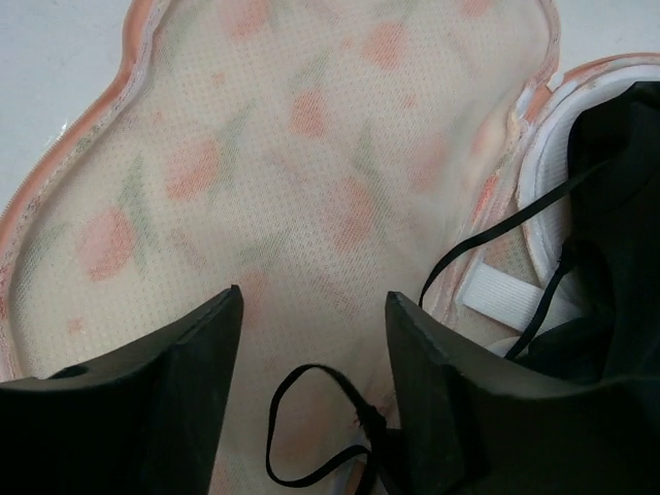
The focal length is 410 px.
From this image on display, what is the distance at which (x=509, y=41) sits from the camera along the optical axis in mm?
187

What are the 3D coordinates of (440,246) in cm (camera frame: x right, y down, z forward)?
(5.1, -0.1, 18.5)

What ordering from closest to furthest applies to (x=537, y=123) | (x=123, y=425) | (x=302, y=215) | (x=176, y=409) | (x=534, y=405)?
(x=534, y=405), (x=123, y=425), (x=176, y=409), (x=302, y=215), (x=537, y=123)

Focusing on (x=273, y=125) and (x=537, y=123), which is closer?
(x=273, y=125)

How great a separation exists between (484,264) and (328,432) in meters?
0.106

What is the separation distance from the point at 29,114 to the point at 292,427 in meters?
0.163

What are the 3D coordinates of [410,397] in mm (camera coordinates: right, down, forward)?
(20, 36, 99)

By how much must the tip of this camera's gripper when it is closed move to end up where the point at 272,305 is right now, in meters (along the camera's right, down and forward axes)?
(-0.016, 0.004, 0.007)

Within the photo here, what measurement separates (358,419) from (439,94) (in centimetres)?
14.0

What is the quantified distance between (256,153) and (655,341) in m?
0.184

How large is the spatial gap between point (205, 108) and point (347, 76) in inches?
2.37

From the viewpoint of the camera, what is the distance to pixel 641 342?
166 millimetres

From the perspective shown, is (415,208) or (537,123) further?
(537,123)

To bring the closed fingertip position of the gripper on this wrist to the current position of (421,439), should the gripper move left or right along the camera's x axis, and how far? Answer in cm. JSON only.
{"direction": "right", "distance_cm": 2.6}

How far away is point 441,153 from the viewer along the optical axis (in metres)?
0.176

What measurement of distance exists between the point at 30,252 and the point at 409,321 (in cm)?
14.8

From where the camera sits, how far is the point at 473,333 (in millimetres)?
193

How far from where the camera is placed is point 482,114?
19.1 centimetres

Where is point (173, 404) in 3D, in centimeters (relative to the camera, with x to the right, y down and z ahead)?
(-3.2, 3.2, 8.3)

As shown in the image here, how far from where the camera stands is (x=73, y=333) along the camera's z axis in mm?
159

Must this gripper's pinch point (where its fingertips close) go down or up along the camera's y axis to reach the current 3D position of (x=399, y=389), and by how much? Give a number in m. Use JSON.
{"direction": "down", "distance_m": 0.022}

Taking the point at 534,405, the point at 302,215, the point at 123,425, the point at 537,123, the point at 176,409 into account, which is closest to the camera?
the point at 534,405

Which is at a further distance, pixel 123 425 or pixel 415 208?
pixel 415 208

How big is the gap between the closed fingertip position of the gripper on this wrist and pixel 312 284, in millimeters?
8

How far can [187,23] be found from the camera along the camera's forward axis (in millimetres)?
172

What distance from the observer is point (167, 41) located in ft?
0.558

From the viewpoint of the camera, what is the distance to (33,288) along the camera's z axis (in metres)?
0.157
